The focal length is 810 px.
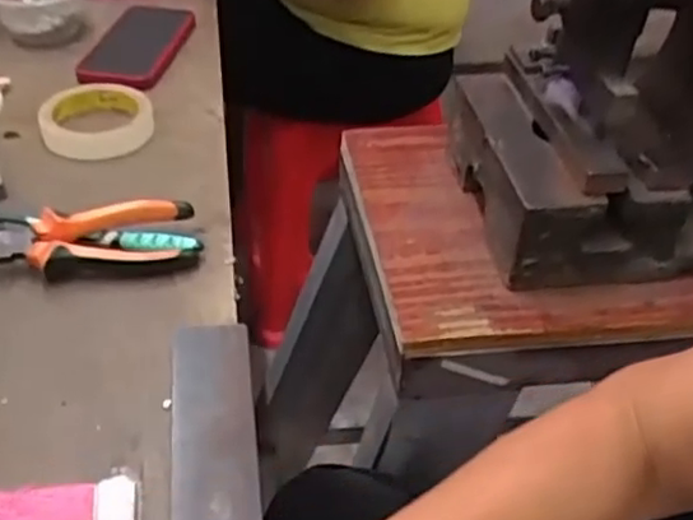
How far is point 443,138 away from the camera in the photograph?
81.2cm

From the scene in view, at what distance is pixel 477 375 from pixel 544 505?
228 mm

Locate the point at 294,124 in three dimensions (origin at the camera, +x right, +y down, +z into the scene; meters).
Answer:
(-0.084, -0.215, 1.313)

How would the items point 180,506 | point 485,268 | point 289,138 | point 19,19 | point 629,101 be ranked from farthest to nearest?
point 289,138 → point 19,19 → point 485,268 → point 629,101 → point 180,506

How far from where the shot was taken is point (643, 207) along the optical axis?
2.017 ft

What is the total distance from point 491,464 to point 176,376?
20.1cm

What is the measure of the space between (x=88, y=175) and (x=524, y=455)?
17.80 inches

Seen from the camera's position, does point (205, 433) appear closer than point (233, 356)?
Yes

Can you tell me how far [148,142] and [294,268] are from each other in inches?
29.55

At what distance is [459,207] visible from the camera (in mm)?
724

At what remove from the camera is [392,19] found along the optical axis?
1.15m

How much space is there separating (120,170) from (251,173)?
2.117 ft

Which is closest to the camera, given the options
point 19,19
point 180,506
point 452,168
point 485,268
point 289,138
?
point 180,506

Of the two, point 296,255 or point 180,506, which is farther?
point 296,255

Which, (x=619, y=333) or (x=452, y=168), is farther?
(x=452, y=168)

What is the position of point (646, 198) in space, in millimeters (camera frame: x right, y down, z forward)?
(220, -45, 612)

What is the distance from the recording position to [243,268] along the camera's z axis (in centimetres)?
144.2

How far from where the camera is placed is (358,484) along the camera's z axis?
614mm

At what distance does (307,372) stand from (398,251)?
38.4cm

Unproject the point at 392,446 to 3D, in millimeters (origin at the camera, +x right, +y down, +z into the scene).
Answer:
(38, 154, 662)

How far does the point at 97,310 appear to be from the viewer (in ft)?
1.82

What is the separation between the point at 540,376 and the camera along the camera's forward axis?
0.64 m

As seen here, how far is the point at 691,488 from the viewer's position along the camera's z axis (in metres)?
0.42
